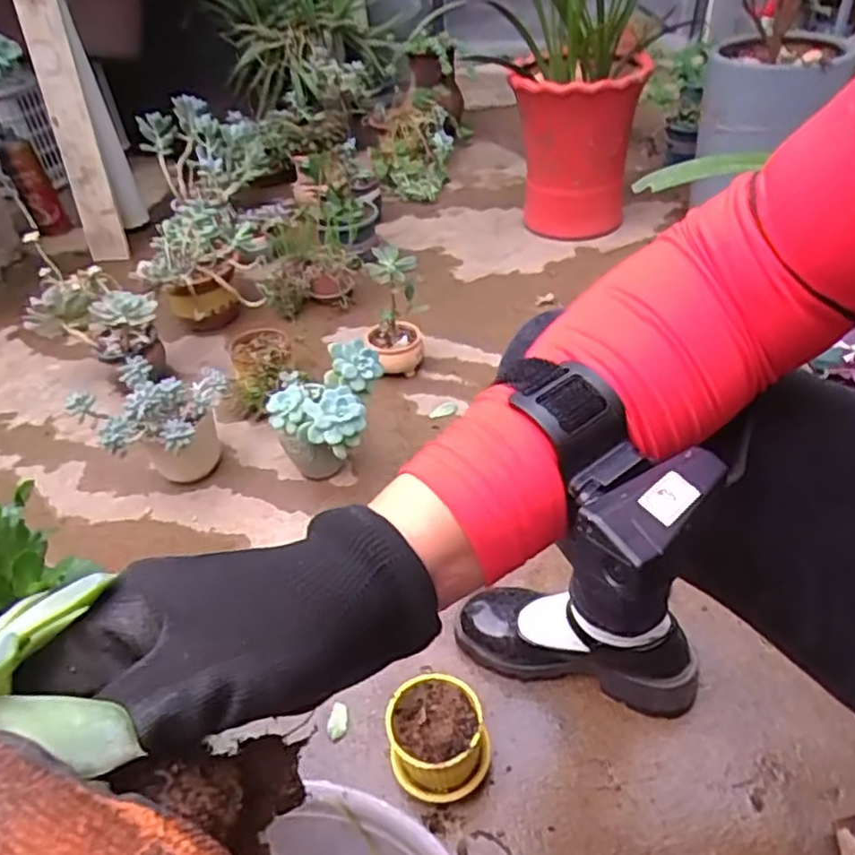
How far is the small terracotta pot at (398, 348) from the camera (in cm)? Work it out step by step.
Opposite edges: (365, 343), (424, 343)
Physical span ≈ 10.0 cm
Span in pixels = 424 − 365 = 59 px
Focal length ≈ 690 px
Distance from the camera = focal length × physical span / span in pixels = 690 × 10.0 / 59 = 116.9 cm
